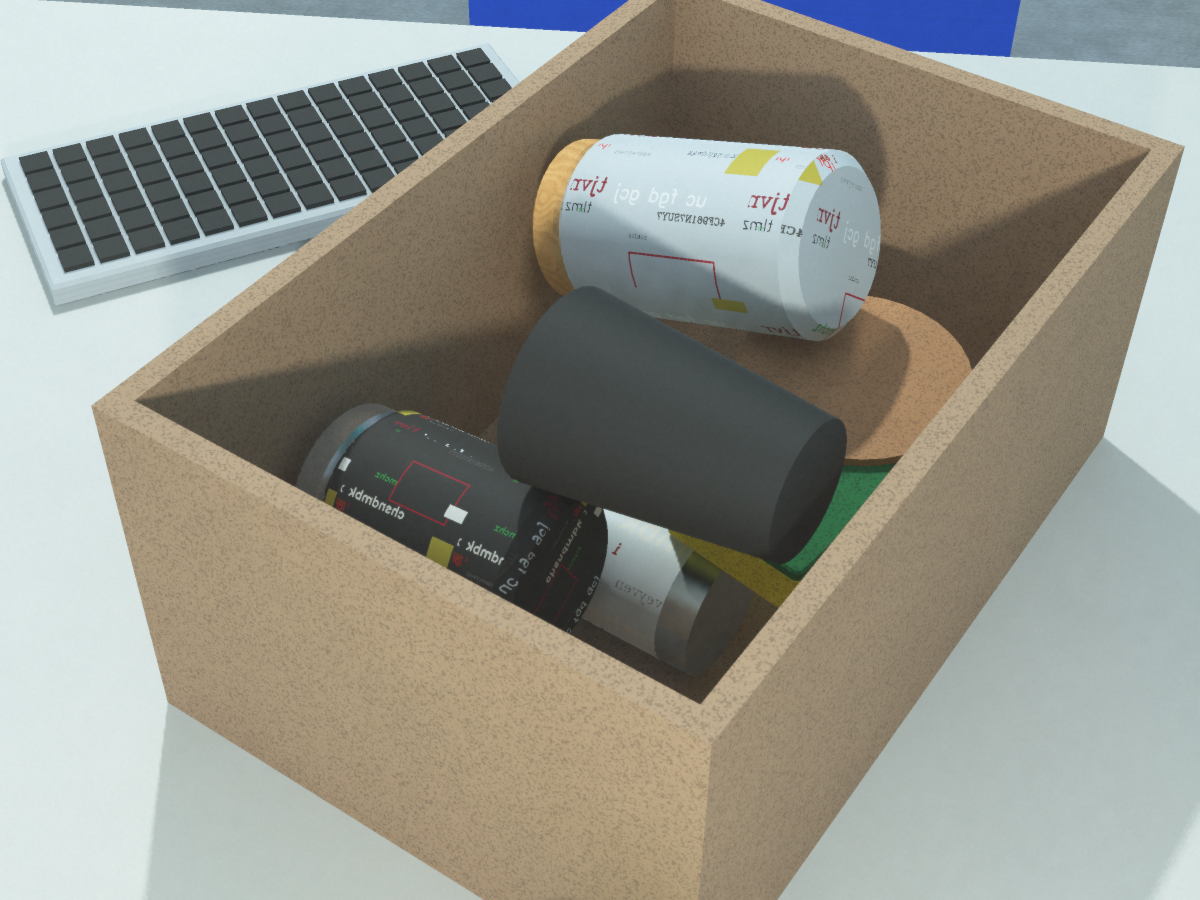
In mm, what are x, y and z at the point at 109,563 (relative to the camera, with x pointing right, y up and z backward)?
(-223, -52, -810)

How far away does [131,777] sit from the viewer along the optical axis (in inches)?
28.59

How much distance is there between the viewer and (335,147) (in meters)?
1.019

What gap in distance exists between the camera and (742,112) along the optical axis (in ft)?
2.869

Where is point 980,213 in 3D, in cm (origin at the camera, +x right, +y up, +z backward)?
(17.6, 10.9, -82.7)

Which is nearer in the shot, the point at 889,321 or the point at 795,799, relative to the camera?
the point at 795,799

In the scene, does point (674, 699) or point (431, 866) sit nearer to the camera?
point (674, 699)

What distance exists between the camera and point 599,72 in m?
0.824

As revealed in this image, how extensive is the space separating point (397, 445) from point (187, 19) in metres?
0.551

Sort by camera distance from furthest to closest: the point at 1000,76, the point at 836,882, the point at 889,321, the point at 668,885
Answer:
the point at 1000,76
the point at 889,321
the point at 836,882
the point at 668,885

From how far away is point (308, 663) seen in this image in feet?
2.150

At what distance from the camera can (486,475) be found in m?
0.694

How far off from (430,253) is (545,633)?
0.832ft

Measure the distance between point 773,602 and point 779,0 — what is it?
1.500 meters

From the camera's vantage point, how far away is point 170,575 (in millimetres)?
680

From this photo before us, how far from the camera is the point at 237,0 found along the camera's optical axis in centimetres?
244.9

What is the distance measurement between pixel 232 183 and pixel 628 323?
42.1 centimetres
